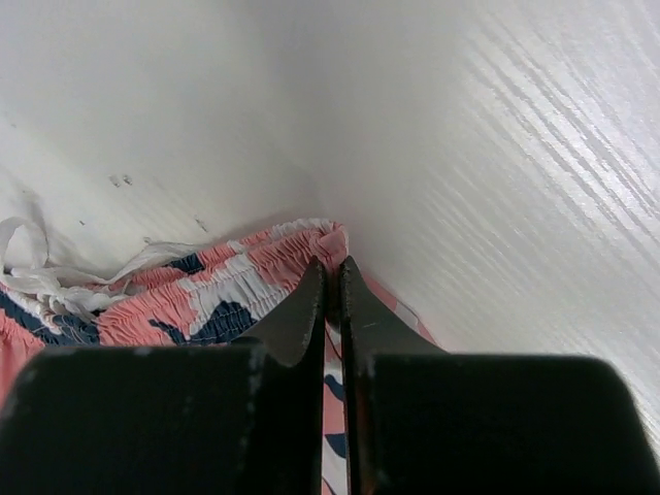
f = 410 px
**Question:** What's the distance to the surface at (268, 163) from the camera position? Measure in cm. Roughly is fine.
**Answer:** 17 centimeters

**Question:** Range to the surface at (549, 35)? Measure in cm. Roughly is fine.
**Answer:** 13 centimeters

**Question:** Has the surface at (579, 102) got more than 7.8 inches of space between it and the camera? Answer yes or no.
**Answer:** No

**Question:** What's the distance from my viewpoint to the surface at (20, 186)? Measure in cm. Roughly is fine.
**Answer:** 20 centimeters

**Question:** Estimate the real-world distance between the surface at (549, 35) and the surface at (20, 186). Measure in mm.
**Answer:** 245 millimeters

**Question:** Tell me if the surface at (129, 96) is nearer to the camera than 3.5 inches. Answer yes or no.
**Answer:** No

